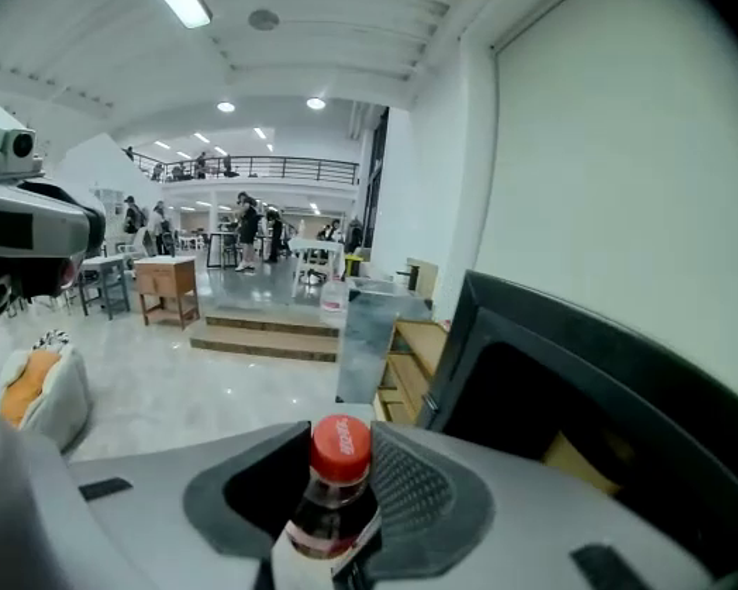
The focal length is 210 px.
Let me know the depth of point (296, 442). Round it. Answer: 8 centimetres
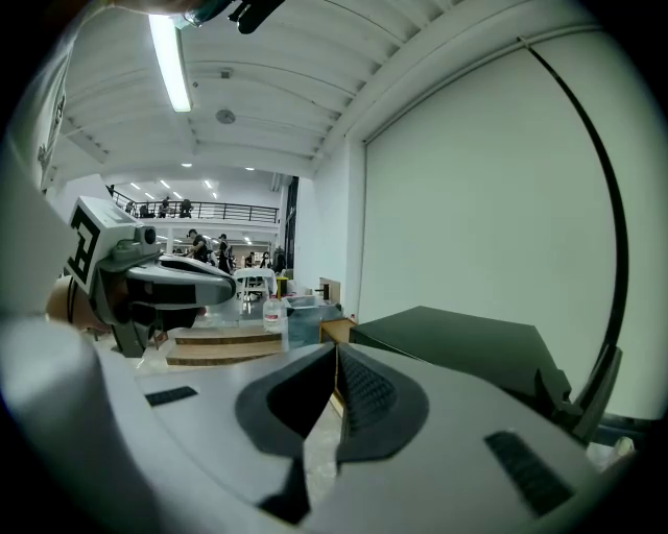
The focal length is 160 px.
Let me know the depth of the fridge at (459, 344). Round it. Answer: 24 centimetres
